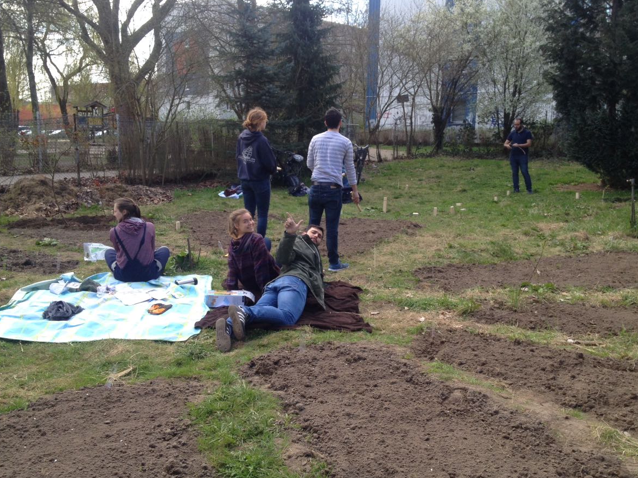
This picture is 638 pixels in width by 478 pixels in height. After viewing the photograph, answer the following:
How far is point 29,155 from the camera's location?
1423 centimetres

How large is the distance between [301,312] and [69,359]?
2.02 metres

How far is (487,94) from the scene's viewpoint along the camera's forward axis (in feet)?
80.2

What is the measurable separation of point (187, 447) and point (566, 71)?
13.4m

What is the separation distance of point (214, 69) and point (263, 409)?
612 inches

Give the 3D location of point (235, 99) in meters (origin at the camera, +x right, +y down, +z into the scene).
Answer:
(-2.38, -3.96, 16.12)

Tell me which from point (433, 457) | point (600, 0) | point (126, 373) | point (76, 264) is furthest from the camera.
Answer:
point (600, 0)

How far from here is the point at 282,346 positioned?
4.68 m

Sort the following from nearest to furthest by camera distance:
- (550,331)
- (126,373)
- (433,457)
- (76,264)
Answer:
(433,457), (126,373), (550,331), (76,264)

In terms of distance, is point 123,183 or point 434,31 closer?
point 123,183

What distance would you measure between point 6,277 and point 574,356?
20.2 feet

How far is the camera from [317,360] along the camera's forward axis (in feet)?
13.9

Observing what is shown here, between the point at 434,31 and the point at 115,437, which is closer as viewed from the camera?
the point at 115,437

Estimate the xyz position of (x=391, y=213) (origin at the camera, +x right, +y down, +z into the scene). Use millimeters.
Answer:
(1511, -523, 11810)

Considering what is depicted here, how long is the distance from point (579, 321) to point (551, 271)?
6.49 feet

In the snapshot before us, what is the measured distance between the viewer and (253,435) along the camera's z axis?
3.30 m

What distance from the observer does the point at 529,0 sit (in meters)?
23.1

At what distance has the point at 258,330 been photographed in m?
5.04

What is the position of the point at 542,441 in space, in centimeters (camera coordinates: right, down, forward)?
(122, 111, 313)

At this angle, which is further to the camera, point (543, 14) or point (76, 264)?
point (543, 14)

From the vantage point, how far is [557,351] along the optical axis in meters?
4.36

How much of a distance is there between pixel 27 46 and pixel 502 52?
19.9 m

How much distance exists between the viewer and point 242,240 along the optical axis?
18.3 ft
